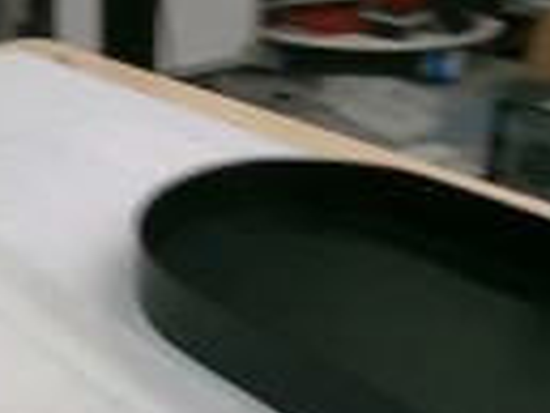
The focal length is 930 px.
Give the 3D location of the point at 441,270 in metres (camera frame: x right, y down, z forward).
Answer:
(0.070, 0.028, 0.428)

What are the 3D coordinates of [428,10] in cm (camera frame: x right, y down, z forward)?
(48.1, -64.0, 315.2)

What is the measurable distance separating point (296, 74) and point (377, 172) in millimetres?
2695

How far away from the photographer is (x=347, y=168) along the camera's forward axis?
0.455 meters

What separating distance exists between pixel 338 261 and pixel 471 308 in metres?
0.062

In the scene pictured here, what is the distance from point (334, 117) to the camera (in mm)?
2739

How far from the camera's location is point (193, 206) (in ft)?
1.439

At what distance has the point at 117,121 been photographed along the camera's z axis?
591 millimetres

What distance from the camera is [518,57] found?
341.1cm

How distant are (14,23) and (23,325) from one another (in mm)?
2216

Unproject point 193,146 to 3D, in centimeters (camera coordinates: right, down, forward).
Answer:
(-5.0, -3.6, 55.4)

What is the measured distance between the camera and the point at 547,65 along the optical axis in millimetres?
2799

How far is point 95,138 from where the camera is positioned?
0.561 m

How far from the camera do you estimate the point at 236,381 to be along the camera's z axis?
13.07 inches

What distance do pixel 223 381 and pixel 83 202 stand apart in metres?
0.170

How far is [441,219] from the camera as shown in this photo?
17.39 inches
